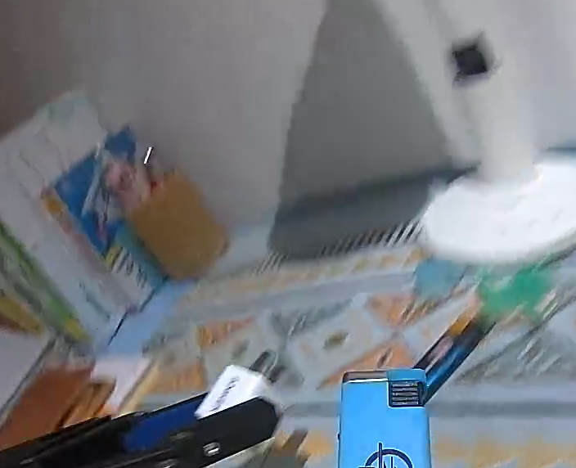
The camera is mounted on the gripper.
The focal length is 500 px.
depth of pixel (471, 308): 0.314 m.
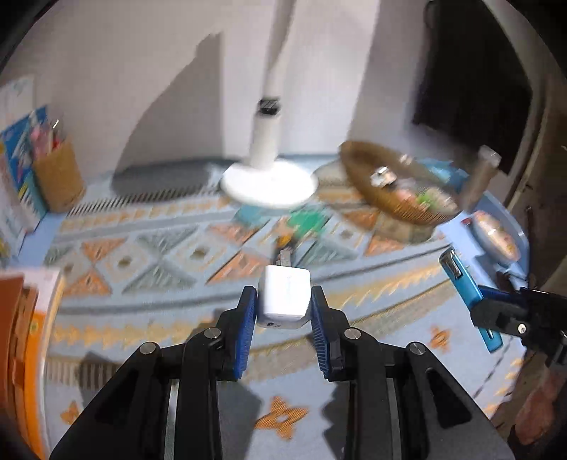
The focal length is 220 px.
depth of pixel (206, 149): 0.385 m.
